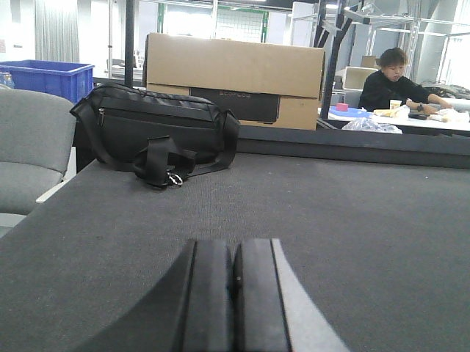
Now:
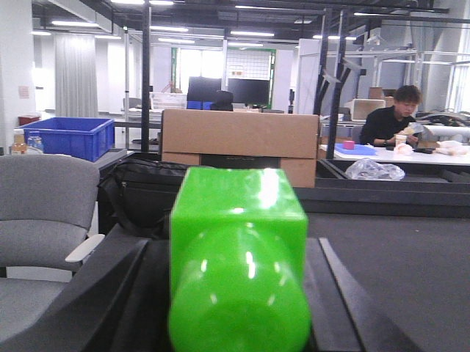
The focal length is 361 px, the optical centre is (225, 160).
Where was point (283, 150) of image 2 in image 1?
[283, 87]
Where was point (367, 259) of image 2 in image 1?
[377, 199]
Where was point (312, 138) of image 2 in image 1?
[316, 74]
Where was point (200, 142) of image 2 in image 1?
[190, 74]
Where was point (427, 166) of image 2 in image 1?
[422, 129]
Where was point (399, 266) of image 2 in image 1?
[413, 206]
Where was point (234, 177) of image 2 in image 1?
moved
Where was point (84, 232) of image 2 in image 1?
[59, 175]
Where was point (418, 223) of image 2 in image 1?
[426, 170]
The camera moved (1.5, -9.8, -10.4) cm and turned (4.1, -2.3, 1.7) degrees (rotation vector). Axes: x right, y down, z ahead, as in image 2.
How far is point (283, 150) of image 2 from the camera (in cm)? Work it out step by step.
Match in image 1: (283, 87)
Lens distortion: small
With the camera's turn undone = (283, 87) rotated by (-4.1, 2.3, -1.7) degrees = (295, 111)
Disparity in y = 111 - 150 = -39 px
Pixels from centre = 111 - 160 = -49 px
Depth = (focal length * move down - pixels from centre * move ahead) / disparity = (361 * (-9.8) - (-49) * (-10.4)) / (-39) = (-3537.8 - 509.6) / (-39) = -4047.4 / (-39) = 103.8 cm
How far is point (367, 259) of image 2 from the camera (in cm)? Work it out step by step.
Match in image 1: (377, 199)
Lens distortion: small
With the camera's turn undone = (377, 199) rotated by (-4.1, 2.3, -1.7) degrees = (398, 221)
Disparity in y = 221 - 259 = -38 px
Pixels from centre = 221 - 160 = 61 px
Depth = (focal length * move down - pixels from centre * move ahead) / disparity = (361 * (-9.8) - 61 * (-10.4)) / (-38) = (-3537.8 - (-634.4)) / (-38) = -2903.4 / (-38) = 76.4 cm
